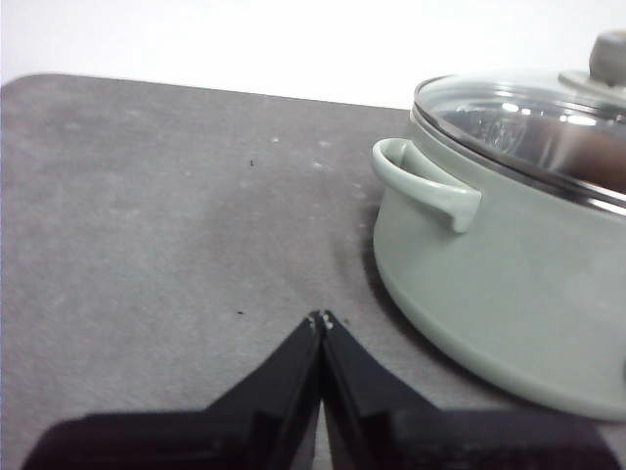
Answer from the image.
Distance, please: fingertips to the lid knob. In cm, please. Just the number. 24.0
